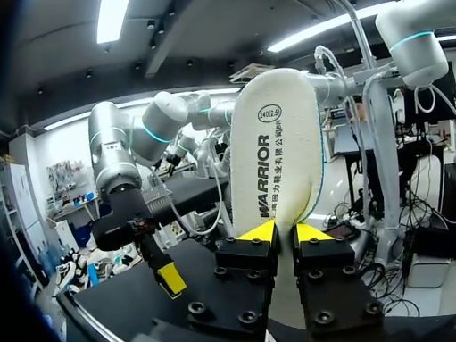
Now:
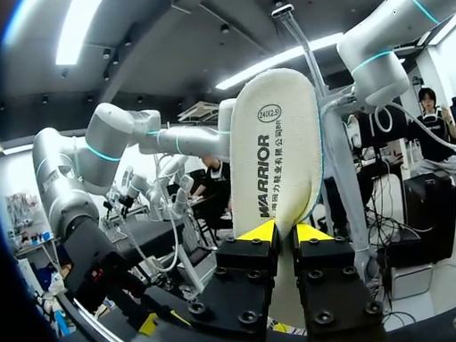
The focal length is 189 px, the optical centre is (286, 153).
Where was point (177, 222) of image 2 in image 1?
[221, 180]
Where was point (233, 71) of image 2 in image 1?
[285, 34]
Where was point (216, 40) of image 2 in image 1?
[265, 5]
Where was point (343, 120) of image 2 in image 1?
[388, 93]
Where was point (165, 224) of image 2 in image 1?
[210, 181]
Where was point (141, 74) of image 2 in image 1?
[189, 40]
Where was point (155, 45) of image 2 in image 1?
[201, 12]
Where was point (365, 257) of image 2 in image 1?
[392, 236]
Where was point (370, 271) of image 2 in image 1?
[394, 252]
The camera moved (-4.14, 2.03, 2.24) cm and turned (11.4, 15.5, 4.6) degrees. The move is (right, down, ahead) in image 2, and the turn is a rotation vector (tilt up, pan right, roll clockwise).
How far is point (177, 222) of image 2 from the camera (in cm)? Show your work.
In image 1: (221, 180)
Lens distortion: too large to triangulate
Estimated depth ≈ 121.5 cm
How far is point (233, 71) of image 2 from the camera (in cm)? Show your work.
In image 1: (285, 34)
Lens distortion: too large to triangulate
Estimated depth ≈ 409.9 cm
